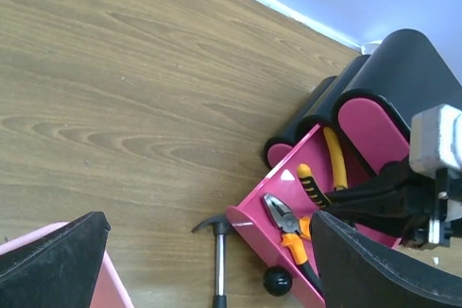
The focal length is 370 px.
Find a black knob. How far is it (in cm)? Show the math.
Location: (277, 277)
Endpoints: (277, 266), (277, 296)
Size in the image = 296 − 266 = 30 px
True size ≈ 2.9 cm
Distance = focal length × true size ÷ size in the image = 370 × 2.9 ÷ 30 = 35.8 cm
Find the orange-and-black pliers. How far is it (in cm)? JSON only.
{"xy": [296, 229], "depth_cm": 40.0}
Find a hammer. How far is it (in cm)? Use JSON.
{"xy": [220, 224], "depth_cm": 41.1}
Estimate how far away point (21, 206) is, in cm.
32.0
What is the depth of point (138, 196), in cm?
38.4
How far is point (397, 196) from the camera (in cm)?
29.4
